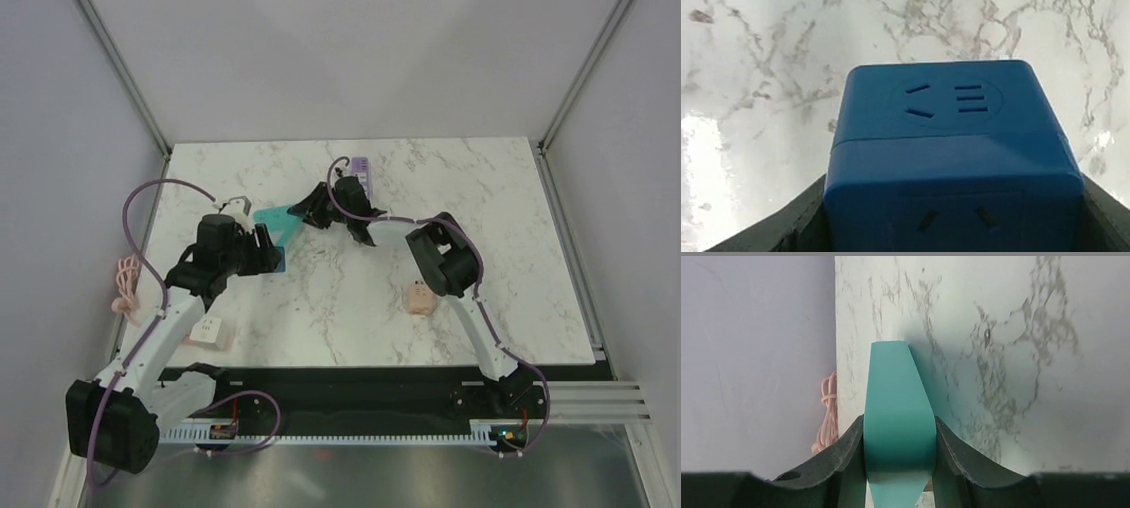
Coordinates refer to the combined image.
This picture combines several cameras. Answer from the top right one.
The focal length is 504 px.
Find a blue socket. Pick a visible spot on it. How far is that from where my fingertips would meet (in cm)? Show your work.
Where the fingertips would meet: at (957, 181), depth ≈ 14.9 cm
Blue socket: at (955, 180), depth ≈ 10.9 cm
Ahead = object depth − fingertip depth = 10.9 − 14.9 = -4.0 cm
Right of the fingertips ≈ 0.0 cm
Down from the fingertips ≈ -0.5 cm
Distance = √(ahead² + right² + down²) = √((-4.0)² + 0.0² + (-0.5)²) = 4.0 cm
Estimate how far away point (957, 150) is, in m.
0.116
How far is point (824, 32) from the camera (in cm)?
26.4
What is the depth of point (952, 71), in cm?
15.0
